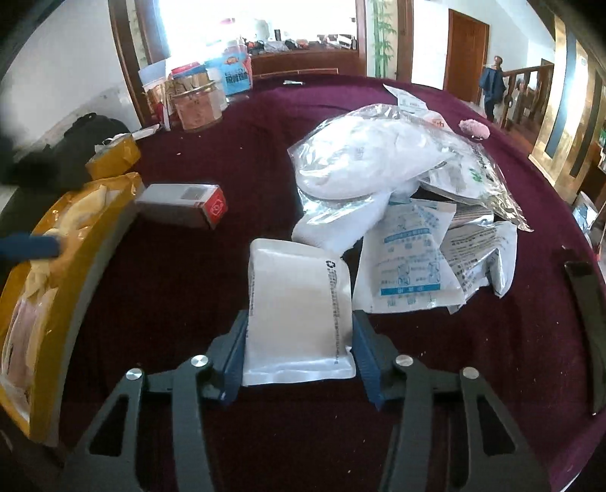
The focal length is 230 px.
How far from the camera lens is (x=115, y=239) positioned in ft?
0.564

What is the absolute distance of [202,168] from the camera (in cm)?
24.7

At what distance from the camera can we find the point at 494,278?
11.5 cm

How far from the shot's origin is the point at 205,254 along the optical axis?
0.162 m

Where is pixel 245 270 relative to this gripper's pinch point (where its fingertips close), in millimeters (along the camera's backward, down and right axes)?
(-21, -26, -38)

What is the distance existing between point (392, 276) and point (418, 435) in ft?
0.314

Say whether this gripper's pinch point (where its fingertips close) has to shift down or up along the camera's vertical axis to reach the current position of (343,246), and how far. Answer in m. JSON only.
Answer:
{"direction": "up", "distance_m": 0.041}

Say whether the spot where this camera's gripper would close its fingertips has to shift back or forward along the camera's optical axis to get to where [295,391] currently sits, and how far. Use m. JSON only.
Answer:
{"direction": "back", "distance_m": 0.028}

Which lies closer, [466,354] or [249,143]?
[466,354]

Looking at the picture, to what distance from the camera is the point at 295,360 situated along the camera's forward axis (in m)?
0.093

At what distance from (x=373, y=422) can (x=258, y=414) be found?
5.7 cm

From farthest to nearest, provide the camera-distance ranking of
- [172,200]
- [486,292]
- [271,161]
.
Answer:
[271,161] → [172,200] → [486,292]

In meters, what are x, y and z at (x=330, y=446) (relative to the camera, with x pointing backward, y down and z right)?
(-0.082, 0.091, 0.013)

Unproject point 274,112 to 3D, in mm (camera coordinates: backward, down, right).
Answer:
(-353, -248, -48)

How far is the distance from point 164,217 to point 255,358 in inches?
6.28

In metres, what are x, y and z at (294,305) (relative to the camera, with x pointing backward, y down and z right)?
(-0.104, 0.023, -0.003)

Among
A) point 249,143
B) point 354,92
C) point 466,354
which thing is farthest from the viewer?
point 354,92

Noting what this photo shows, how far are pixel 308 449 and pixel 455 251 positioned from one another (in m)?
0.144

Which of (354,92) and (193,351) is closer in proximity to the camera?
(193,351)

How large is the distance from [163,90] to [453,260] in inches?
20.93

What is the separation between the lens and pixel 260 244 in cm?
11.6

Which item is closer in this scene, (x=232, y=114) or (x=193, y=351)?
(x=193, y=351)

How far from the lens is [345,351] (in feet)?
0.321

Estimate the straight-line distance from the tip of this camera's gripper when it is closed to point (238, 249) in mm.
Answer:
70

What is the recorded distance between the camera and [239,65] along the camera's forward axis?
37.8 centimetres

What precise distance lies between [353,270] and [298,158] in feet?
0.396

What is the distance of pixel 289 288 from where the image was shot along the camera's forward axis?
10.7cm
